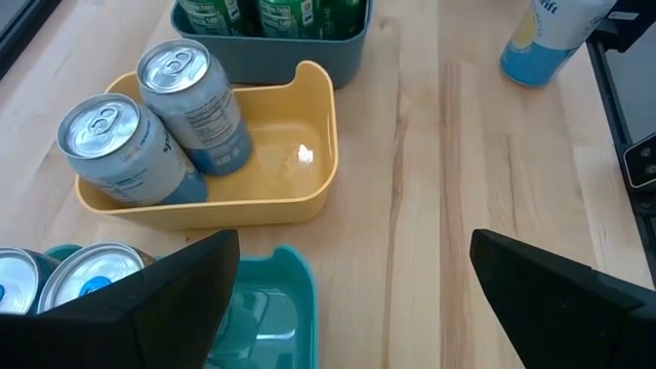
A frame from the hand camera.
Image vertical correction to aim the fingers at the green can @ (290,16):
Up
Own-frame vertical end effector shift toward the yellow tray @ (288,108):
Up
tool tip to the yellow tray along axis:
26.1 cm
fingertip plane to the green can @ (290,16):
24.7 cm
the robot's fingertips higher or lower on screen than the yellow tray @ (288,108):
Lower
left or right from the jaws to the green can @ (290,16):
Left
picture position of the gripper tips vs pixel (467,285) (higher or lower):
Higher
